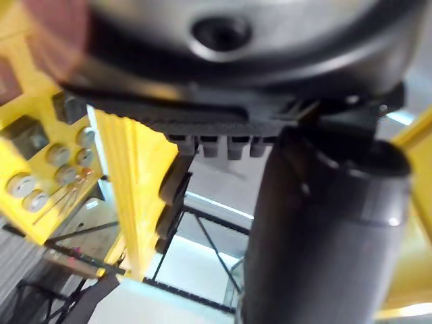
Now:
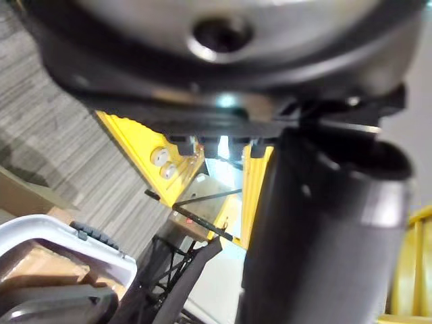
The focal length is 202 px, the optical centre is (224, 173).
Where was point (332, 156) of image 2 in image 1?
on the gripper
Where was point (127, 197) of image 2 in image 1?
out of view
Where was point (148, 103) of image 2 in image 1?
on the gripper
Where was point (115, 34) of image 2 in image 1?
on the gripper
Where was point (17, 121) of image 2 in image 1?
out of view
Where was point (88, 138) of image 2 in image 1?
out of view
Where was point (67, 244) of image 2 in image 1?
out of view
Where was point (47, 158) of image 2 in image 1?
out of view
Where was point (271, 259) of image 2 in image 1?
on the gripper
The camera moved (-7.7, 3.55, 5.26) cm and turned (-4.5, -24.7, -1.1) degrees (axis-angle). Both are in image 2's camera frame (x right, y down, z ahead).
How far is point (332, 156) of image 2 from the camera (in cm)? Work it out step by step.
Match in image 1: it moves with the camera, so can't triangulate
Depth by eye ≈ 4.2 cm
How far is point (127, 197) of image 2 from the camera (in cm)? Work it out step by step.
Match in image 1: out of view, so can't triangulate
Depth by eye ≈ 132.7 cm
